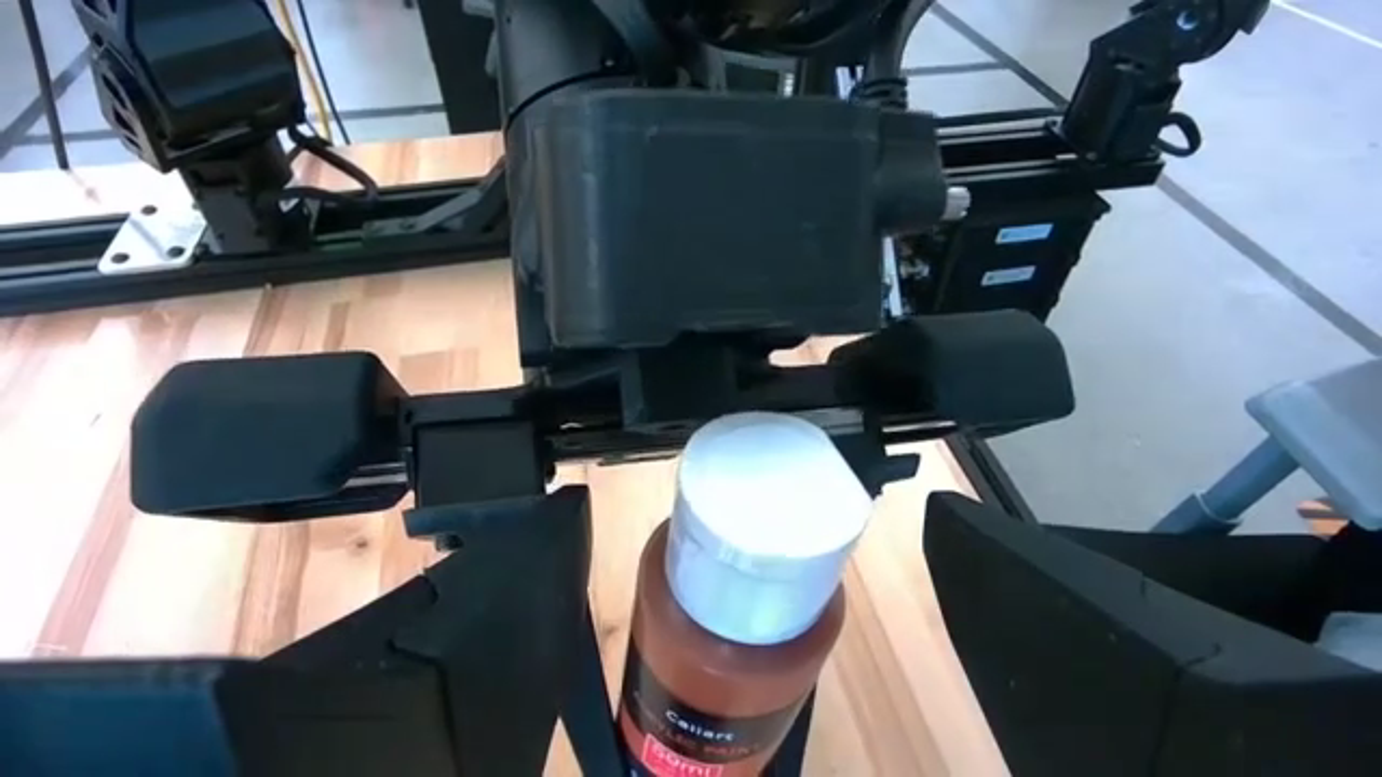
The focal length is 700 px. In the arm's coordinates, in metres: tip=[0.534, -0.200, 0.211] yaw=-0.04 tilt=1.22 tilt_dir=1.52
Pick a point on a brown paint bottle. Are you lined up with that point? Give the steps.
Brown paint bottle: pixel (730, 646)
Where the gripper would land if lowered vertically: (761, 517)
Gap right in the image ≈ -0.005 m
Gap up in the image ≈ -0.017 m
Image right, in the arm's axes = (cos(yaw), sin(yaw)) = (cos(-0.04), sin(-0.04)) = (0.999, -0.040)
Image up, in the arm's axes = (-sin(yaw), cos(yaw)) = (0.040, 0.999)
Move = gap right × image right + gap up × image up = -0.005 × (0.999, -0.040) + (-0.017) × (0.040, 0.999) = (-0.006, -0.017) m
Goal = tip + move = (0.534, -0.200) + (-0.006, -0.017) = (0.528, -0.217) m
Length of the move = √((-0.006)² + (-0.017)²) = 0.018 m
Lined up (within 0.02 m)? 0.018 < 0.02, so yes
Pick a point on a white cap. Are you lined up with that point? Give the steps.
White cap: pixel (761, 508)
Where the gripper would land if lowered vertically: (761, 517)
Gap right in the image ≈ -0.002 m
Gap up in the image ≈ -0.009 m
Image right, in the arm's axes = (cos(yaw), sin(yaw)) = (cos(-0.04), sin(-0.04)) = (0.999, -0.040)
Image up, in the arm's axes = (-sin(yaw), cos(yaw)) = (0.040, 0.999)
Move = gap right × image right + gap up × image up = -0.002 × (0.999, -0.040) + (-0.009) × (0.040, 0.999) = (-0.002, -0.009) m
Goal = tip + move = (0.534, -0.200) + (-0.002, -0.009) = (0.532, -0.209) m
Length of the move = √((-0.002)² + (-0.009)²) = 0.009 m
Lined up (within 0.02 m)? 0.009 < 0.02, so yes
